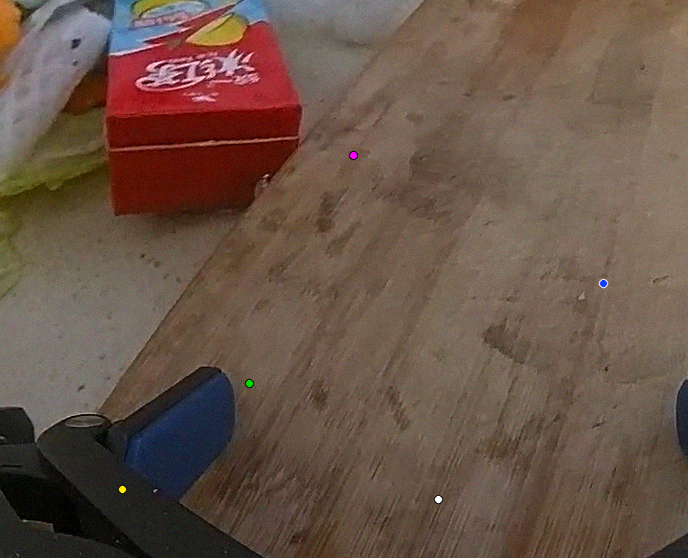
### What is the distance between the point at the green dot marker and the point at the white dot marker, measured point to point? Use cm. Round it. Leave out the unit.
5

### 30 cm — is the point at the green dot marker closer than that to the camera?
yep

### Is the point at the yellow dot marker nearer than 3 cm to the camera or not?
nope

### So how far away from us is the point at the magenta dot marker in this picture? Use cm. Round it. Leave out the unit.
21

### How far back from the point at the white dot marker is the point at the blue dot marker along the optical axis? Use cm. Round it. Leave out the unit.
3

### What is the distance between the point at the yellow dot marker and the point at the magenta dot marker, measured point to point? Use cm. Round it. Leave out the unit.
15

